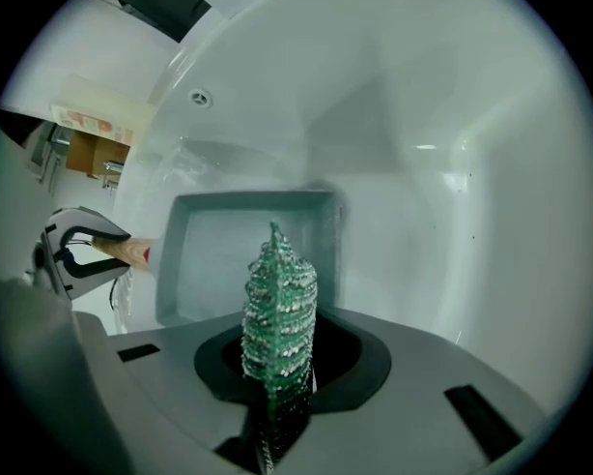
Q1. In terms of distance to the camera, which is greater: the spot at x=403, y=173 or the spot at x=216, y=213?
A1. The spot at x=216, y=213

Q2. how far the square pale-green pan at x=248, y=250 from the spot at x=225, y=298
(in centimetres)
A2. 6.3 cm

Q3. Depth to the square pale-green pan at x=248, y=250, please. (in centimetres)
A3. 16.3 cm

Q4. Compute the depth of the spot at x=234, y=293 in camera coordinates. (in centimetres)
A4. 15.3 cm

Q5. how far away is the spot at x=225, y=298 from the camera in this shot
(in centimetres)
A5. 15.3 cm

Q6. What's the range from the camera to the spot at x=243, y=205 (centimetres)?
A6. 16.9 cm

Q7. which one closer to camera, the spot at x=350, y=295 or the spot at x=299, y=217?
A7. The spot at x=350, y=295

